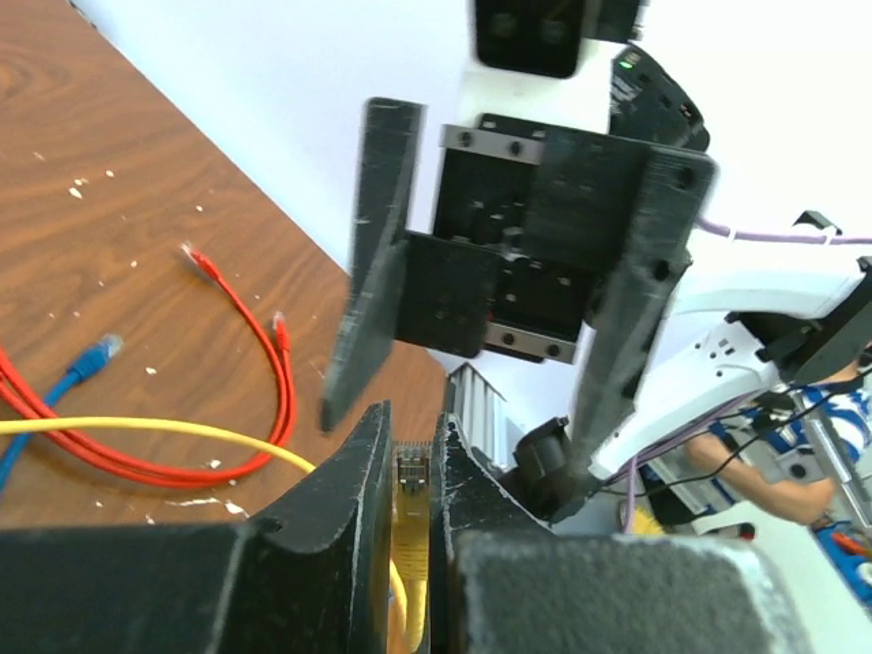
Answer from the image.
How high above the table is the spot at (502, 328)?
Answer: 24.9 cm.
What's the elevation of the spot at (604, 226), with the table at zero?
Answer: 30.8 cm.
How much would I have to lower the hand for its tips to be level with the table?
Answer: 23.8 cm.
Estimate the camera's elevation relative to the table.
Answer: 31.0 cm.
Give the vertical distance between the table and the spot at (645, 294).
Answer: 30.5 cm.
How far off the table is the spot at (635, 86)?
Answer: 35.7 cm.
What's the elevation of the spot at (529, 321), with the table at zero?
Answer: 25.8 cm.
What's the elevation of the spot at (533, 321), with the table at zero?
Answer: 25.9 cm.
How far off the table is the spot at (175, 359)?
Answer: 0.0 cm.
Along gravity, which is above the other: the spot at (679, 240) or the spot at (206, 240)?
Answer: The spot at (679, 240).
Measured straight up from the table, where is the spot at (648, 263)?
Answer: 31.2 cm.
